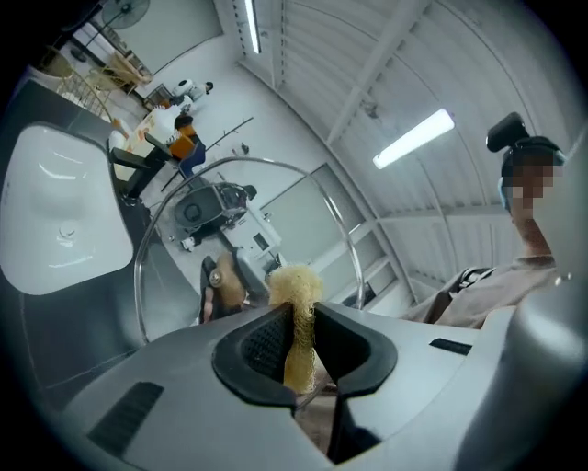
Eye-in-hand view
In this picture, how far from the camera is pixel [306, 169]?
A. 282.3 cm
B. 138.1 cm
A. 282.3 cm

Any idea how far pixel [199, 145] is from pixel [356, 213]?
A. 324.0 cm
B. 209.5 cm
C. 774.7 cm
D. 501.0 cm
A. 324.0 cm

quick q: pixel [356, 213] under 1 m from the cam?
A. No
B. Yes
A. No

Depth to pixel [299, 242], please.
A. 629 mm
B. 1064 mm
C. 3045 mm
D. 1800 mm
C. 3045 mm

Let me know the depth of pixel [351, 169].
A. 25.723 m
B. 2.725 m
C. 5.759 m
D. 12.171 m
B. 2.725 m

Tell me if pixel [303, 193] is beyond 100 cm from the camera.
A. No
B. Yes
B. Yes

